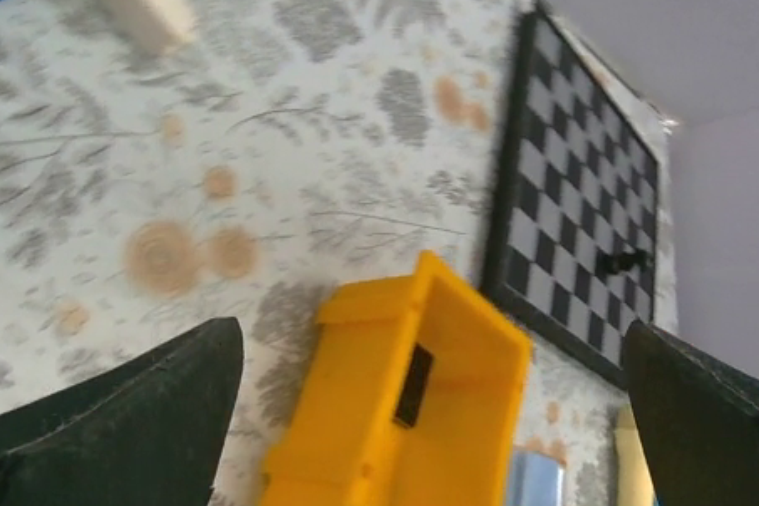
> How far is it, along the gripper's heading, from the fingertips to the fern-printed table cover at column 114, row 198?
13.7 cm
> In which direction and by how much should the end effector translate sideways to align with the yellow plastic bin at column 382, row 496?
left by 3.5 cm
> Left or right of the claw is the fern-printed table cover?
left
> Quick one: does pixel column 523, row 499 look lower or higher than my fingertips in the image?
lower
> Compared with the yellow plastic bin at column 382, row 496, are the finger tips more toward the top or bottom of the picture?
top
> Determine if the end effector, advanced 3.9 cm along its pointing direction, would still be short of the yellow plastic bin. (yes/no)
yes
